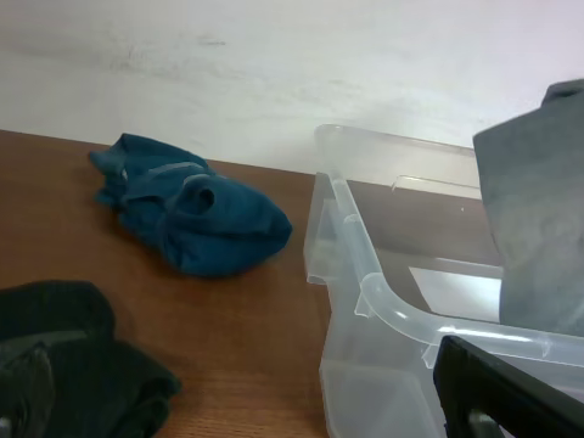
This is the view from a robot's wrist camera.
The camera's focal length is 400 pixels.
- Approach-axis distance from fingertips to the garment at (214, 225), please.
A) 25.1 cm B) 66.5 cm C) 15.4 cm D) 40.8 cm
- A)
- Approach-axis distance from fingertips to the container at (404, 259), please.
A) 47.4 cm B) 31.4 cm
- B)
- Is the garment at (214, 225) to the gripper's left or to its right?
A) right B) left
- B)
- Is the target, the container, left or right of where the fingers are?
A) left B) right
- B)
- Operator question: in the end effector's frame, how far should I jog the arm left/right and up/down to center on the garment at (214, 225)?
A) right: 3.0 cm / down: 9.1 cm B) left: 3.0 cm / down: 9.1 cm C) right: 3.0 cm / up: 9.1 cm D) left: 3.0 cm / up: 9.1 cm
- B)
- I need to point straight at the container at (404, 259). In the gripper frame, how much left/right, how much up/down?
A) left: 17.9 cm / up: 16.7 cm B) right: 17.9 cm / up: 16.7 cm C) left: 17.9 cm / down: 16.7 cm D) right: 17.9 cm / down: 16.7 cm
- D)
